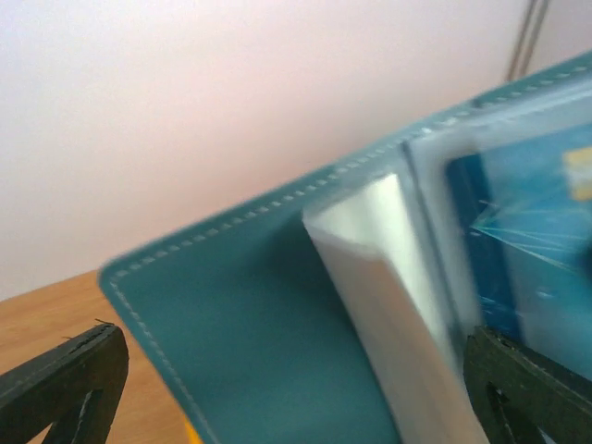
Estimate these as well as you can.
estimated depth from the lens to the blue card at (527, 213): 3.1 in.
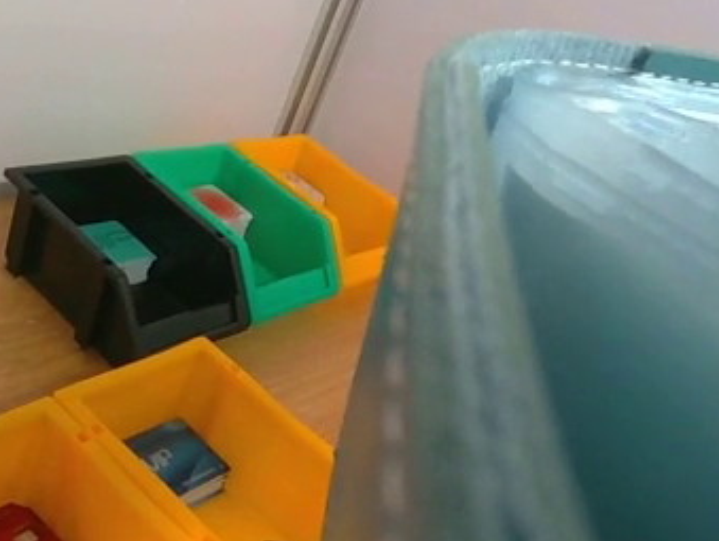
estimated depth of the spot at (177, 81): 31.6 in.
